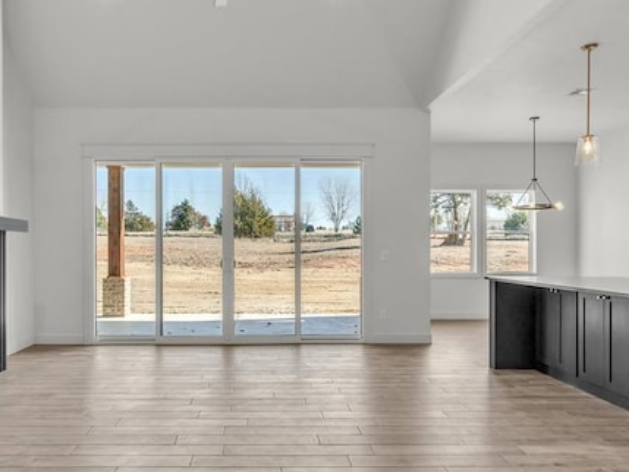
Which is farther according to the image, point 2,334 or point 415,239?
point 415,239

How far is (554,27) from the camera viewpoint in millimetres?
4750

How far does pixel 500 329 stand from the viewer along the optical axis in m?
5.69

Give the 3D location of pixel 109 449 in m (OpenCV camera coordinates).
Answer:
(-1.17, 1.21, 3.18)

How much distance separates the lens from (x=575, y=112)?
7.82 meters

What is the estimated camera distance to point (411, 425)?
376cm

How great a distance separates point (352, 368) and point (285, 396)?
1.29m

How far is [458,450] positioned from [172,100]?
536 cm

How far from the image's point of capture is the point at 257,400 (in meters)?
4.30

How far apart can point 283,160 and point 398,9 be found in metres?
2.14

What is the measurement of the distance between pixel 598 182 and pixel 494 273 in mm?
2066

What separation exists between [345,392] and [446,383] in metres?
0.96

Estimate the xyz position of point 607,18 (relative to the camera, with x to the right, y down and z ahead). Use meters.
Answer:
(2.20, -1.64, 4.66)

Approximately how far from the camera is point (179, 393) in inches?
176

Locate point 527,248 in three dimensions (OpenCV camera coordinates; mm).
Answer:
(3493, 215, 9915)

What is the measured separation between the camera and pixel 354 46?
6.69 meters

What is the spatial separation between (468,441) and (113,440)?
2096 millimetres

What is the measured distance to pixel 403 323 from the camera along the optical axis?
7.27 m

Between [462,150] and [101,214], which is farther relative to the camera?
[462,150]

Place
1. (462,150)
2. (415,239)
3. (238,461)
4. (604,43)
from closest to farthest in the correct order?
(238,461)
(604,43)
(415,239)
(462,150)

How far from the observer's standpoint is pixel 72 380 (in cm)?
491

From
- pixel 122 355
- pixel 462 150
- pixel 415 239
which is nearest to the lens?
pixel 122 355

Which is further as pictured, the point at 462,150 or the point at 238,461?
the point at 462,150
